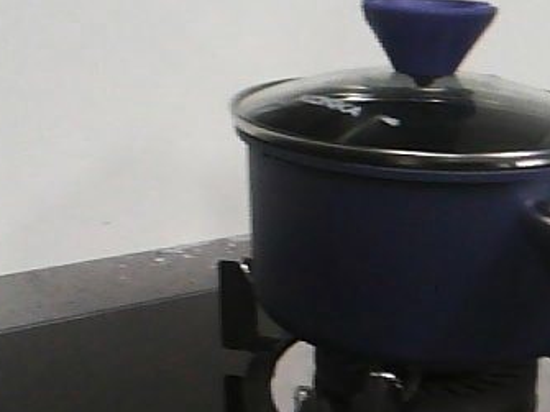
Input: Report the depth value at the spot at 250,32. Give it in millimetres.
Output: About 586 mm.
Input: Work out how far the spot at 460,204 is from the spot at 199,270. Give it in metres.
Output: 0.306 m or so.
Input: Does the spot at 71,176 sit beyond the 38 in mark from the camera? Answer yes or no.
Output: No.
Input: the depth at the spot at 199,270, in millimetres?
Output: It's roughly 564 mm from the lens.
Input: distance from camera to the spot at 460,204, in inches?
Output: Somewhere near 11.2 in.
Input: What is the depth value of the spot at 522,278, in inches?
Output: It's about 11.8 in away.
